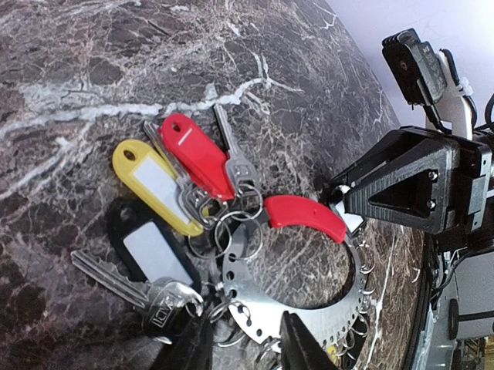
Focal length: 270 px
To line the red segment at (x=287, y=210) up horizontally with the red-headed key at (x=184, y=138) in the image, which way should it slide, right or left?
Left.
To stop the red segment from being pushed sideways into the red-headed key at (x=184, y=138), which side of the red segment should a stopper go on, right or left, as the camera sees it?
Left.
